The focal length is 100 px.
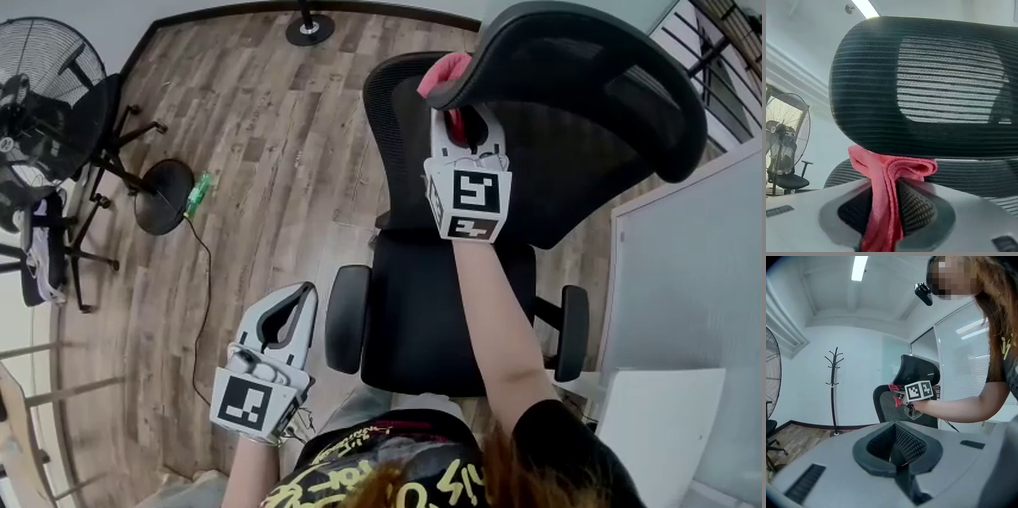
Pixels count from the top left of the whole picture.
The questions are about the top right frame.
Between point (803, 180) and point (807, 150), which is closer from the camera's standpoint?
point (803, 180)

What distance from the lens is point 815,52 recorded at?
156.7 cm

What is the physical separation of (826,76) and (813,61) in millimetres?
441

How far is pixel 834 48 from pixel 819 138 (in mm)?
2220

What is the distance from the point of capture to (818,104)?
1893 mm

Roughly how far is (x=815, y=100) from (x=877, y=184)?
2.48 meters

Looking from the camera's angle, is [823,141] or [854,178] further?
[823,141]

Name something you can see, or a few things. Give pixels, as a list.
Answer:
- headrest [968, 88]
- cloth [883, 194]

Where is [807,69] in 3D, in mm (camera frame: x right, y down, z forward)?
(-1387, -945, 1210)

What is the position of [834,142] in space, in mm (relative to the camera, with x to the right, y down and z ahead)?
(-1359, 393, 2145)

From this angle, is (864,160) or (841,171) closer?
(864,160)

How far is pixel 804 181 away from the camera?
3.548 ft

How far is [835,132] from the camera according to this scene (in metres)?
2.19

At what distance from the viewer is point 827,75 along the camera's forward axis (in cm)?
186.9

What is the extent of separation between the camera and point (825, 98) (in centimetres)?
192.9

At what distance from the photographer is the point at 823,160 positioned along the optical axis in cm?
188.0

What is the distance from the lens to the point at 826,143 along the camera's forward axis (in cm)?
199.3

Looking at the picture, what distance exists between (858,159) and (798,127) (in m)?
2.42
